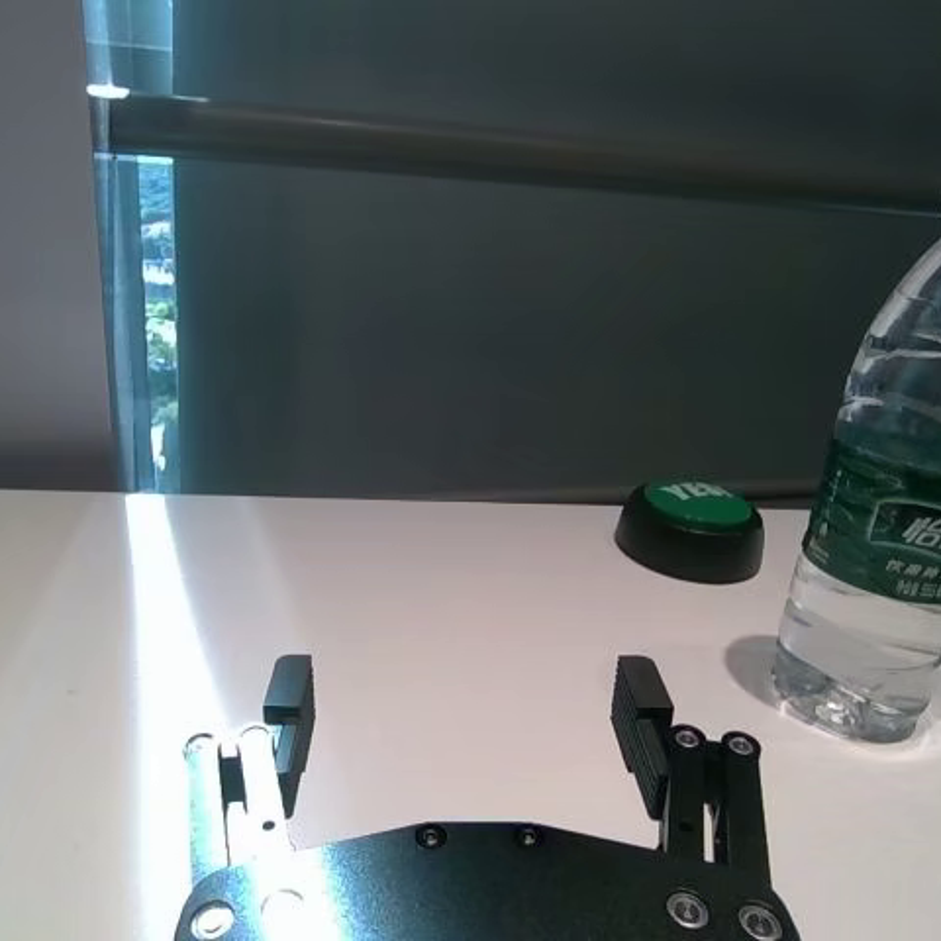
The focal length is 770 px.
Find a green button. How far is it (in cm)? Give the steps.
Pixel: (691, 504)
Endpoints: (653, 505), (751, 505)
Size in the image = 751 − 653 = 98 px
Actual size ≈ 6.1 cm
Depth = focal length × actual size / size in the image = 770 × 6.1 / 98 = 47.9 cm
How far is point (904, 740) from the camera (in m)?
0.320
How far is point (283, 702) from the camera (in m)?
0.149
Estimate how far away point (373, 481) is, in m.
1.037
